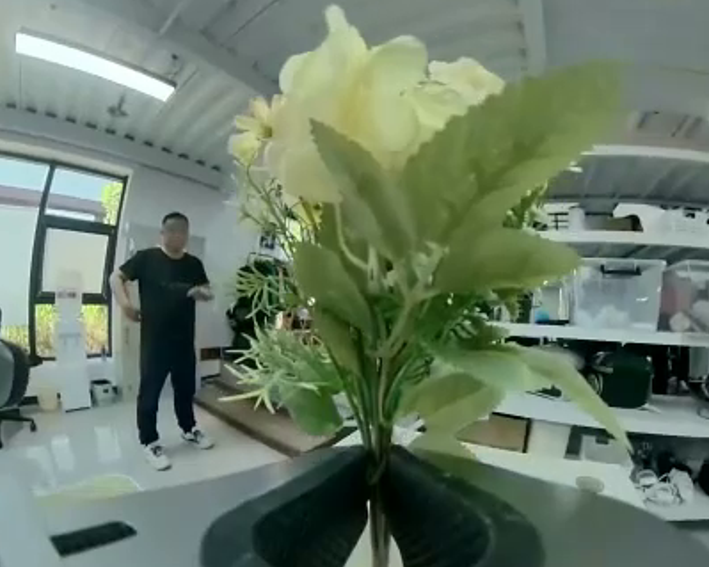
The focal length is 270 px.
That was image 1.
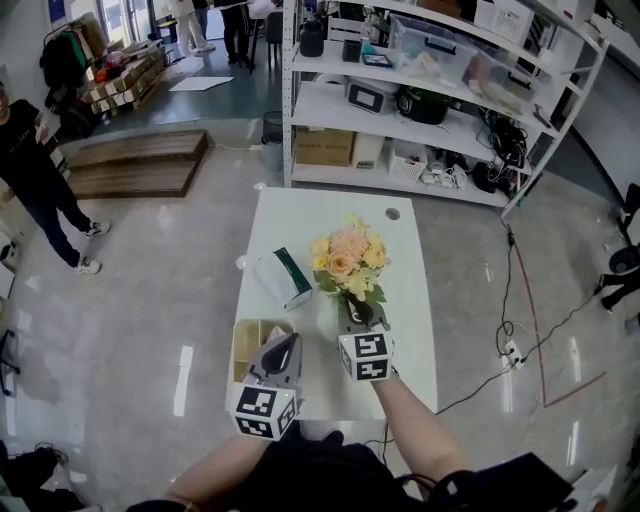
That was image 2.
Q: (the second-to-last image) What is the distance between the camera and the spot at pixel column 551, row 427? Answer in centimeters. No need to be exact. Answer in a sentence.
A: The camera is separated from the spot at pixel column 551, row 427 by 94 cm.
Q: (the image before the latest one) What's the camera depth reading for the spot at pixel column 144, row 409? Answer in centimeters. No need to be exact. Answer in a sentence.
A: The range from the camera to the spot at pixel column 144, row 409 is 136 cm.
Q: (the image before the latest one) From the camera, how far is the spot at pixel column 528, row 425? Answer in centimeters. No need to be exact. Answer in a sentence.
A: The estimated depth of the spot at pixel column 528, row 425 from the camera is 102 cm.
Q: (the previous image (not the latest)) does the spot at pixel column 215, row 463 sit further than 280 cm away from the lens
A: No
